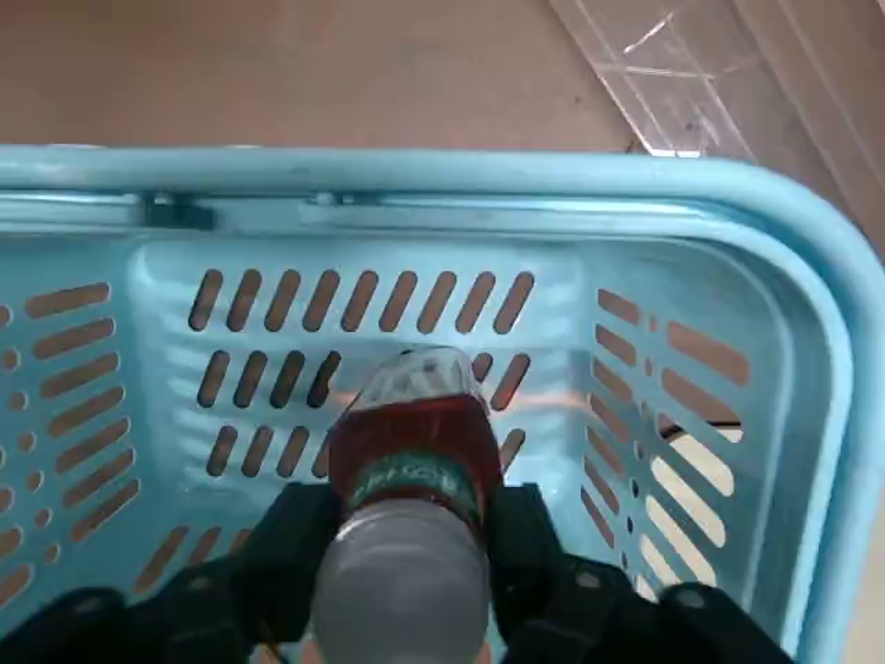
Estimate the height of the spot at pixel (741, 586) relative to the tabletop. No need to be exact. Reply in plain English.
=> Its height is 6 inches.
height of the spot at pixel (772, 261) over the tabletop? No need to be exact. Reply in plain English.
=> Its height is 7 inches.
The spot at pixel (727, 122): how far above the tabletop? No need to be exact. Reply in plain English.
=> Its height is 0 inches.
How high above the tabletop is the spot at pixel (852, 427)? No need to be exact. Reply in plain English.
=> Its height is 7 inches.
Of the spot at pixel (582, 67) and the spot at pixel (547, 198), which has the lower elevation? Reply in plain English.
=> The spot at pixel (582, 67) is lower.
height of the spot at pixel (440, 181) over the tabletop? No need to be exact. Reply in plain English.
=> It's 7 inches up.
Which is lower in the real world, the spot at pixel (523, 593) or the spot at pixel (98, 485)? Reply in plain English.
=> It's the spot at pixel (98, 485).
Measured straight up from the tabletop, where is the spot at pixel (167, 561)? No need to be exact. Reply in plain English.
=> Its height is 2 inches.
